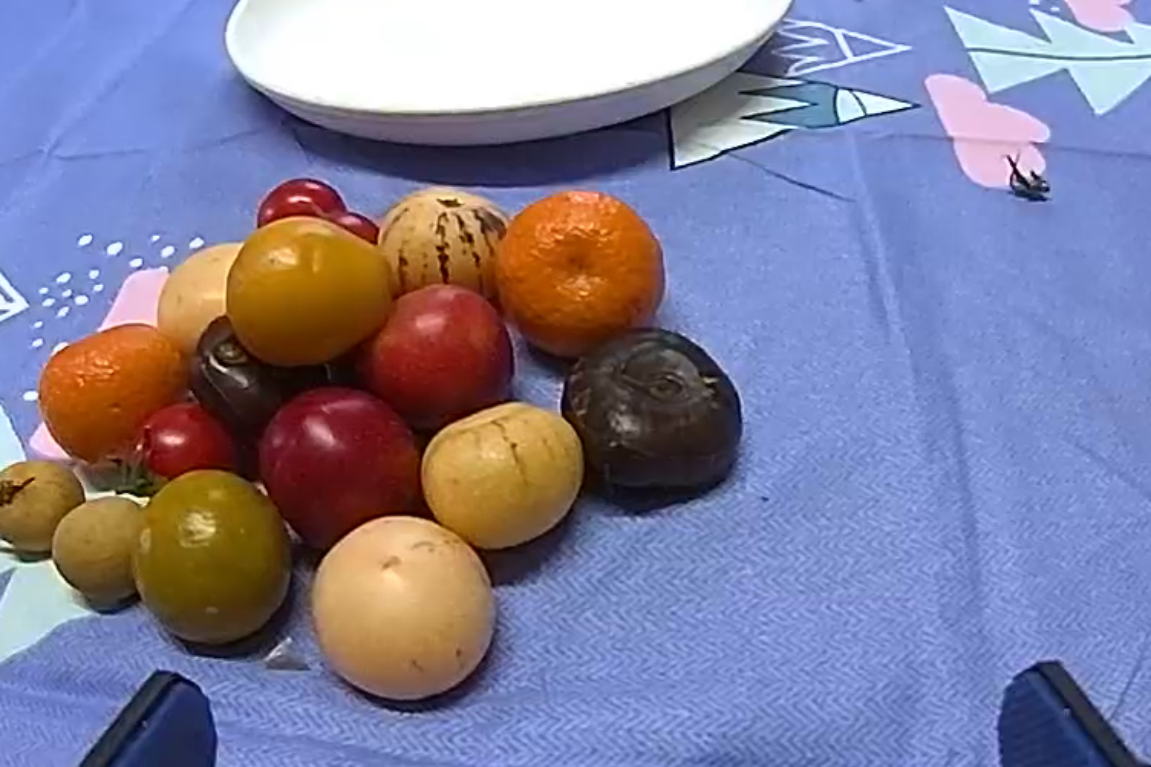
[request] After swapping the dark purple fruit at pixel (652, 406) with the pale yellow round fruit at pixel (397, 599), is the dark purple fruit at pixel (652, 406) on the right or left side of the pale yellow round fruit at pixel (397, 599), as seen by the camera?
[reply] Left.
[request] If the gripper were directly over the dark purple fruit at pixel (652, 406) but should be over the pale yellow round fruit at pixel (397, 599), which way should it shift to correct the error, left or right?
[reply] Left.
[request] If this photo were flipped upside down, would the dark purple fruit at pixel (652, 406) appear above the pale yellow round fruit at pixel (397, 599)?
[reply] No.
